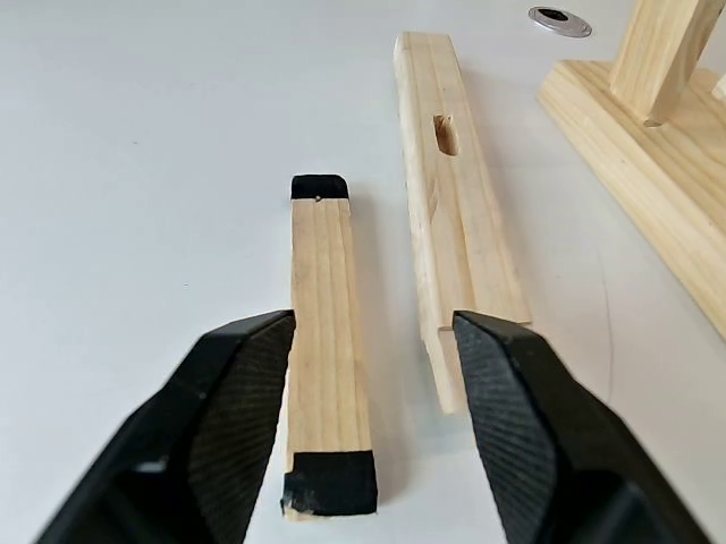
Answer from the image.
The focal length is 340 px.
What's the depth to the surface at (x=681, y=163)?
The camera is 18.1 cm from the surface at (x=681, y=163).
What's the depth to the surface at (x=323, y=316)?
The camera is 13.1 cm from the surface at (x=323, y=316).
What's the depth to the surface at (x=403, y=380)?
The camera is 13.1 cm from the surface at (x=403, y=380).
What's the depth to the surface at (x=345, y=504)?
The camera is 10.0 cm from the surface at (x=345, y=504).
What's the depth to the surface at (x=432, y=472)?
The camera is 11.6 cm from the surface at (x=432, y=472).
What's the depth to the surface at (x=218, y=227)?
The camera is 15.9 cm from the surface at (x=218, y=227).
